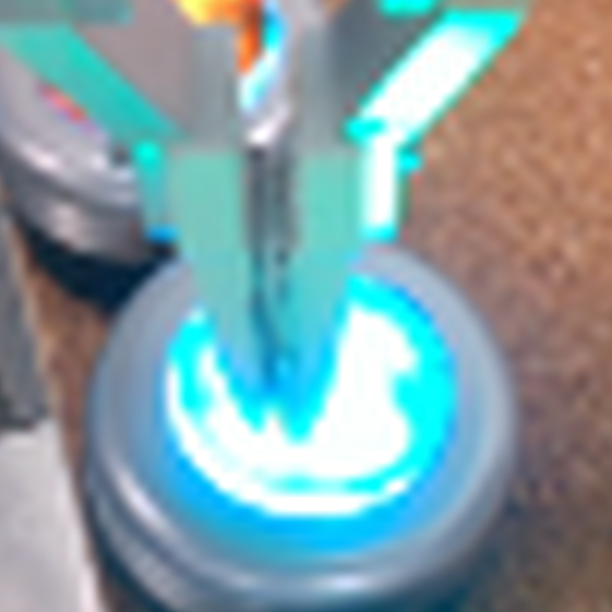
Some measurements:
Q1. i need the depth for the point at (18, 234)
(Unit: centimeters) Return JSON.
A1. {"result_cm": 25.1}

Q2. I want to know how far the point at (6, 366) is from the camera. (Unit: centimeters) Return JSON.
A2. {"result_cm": 156.0}

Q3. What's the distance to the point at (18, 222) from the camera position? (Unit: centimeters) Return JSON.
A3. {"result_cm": 24.8}

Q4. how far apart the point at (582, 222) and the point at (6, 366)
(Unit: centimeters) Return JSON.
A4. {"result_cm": 137.6}

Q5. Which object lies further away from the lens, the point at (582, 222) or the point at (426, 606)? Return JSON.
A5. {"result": "point at (582, 222)"}

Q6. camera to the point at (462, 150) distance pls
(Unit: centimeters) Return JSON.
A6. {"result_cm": 26.5}

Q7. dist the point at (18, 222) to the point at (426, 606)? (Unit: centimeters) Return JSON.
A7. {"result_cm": 11.4}

